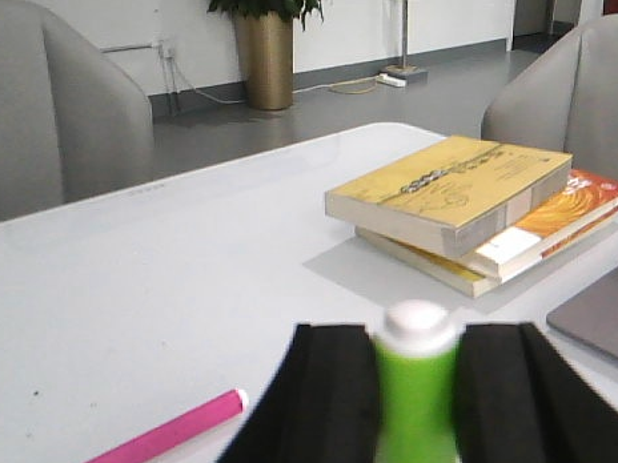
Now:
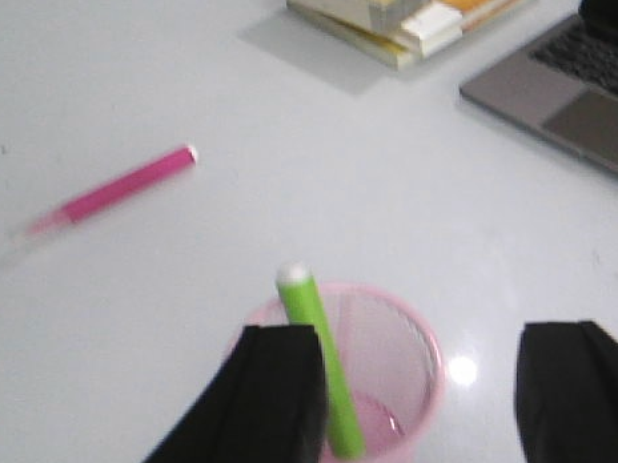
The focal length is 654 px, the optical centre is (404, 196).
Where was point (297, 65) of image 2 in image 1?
[364, 295]
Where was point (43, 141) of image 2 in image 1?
[80, 384]
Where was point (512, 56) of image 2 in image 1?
[601, 283]
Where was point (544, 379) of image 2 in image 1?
on the gripper
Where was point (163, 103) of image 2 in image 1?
[217, 338]
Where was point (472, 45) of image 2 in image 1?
[554, 272]
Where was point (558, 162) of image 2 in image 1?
out of view
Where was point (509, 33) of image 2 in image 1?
[594, 259]
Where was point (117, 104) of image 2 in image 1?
[168, 340]
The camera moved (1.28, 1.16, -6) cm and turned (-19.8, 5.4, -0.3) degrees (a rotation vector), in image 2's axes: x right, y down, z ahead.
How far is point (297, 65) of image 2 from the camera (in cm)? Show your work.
Same point in image 1: (364, 295)
Lens distortion: small
Without the rotation = (364, 295) rotated by (19.8, -5.4, 0.3) degrees = (300, 66)
Parallax in x = 300 − 297 = 3 px, too small to triangulate
Depth ≈ 59.9 cm
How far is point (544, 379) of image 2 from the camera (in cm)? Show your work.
Same point in image 1: it moves with the camera, so can't triangulate
Depth ≈ 10.0 cm
